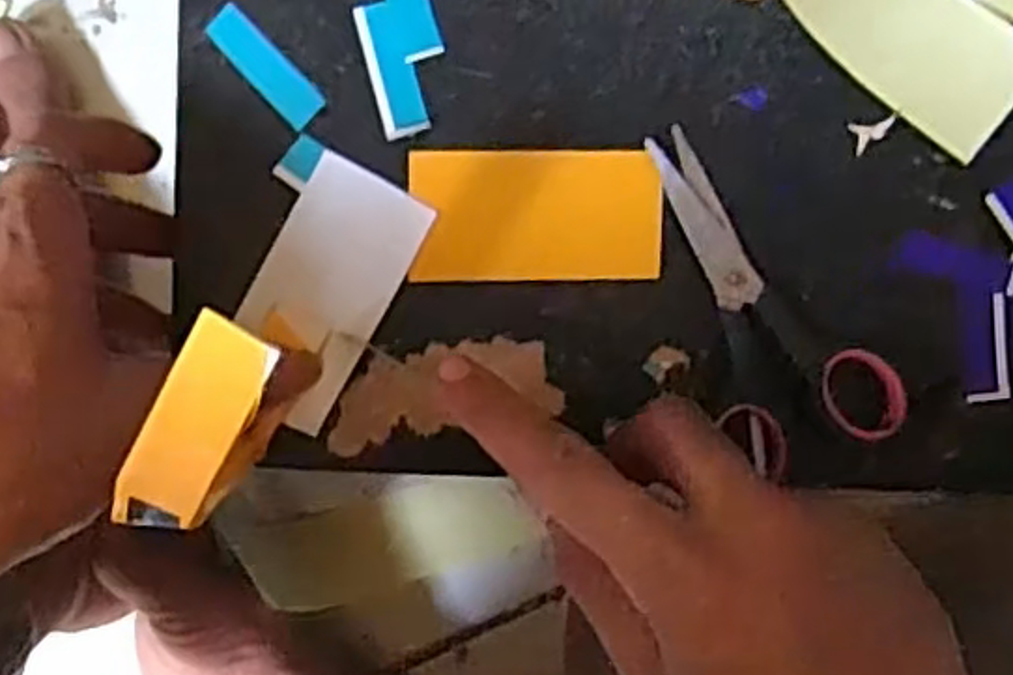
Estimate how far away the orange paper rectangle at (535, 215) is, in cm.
33.6
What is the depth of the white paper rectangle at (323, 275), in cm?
33.7
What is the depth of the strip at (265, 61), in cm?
33.1
